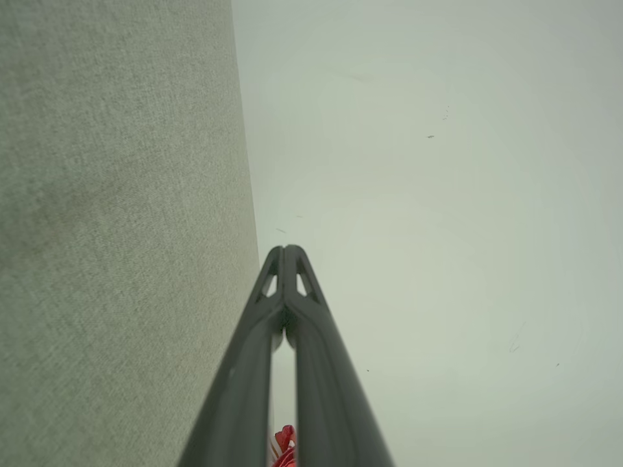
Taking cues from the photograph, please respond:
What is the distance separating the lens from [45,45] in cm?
9.4

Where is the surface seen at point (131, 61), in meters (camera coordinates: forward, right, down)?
(0.139, -0.084, -0.081)

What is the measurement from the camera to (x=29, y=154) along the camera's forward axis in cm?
9.4

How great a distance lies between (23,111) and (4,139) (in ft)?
0.037

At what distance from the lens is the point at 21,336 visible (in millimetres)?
97

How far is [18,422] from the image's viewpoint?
0.326 ft

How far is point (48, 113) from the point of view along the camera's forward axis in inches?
3.90

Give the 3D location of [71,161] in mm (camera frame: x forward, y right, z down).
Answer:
(111, -92, -28)

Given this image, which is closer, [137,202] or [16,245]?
[16,245]

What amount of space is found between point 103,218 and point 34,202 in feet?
0.117

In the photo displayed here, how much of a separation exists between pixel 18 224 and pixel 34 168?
2.0cm

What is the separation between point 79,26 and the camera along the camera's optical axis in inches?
4.20

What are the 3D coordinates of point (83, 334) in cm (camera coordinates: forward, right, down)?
(12.7, -10.2, 4.5)

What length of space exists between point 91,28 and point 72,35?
1.1 centimetres

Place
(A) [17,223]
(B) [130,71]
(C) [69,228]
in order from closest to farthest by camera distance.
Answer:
(A) [17,223], (C) [69,228], (B) [130,71]

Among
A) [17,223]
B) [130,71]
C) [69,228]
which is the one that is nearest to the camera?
[17,223]

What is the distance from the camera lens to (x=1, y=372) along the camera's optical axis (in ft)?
0.299

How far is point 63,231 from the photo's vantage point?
0.111 m

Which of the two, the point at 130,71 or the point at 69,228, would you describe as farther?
the point at 130,71

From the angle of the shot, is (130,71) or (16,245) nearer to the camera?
(16,245)

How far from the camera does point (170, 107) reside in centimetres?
18.1
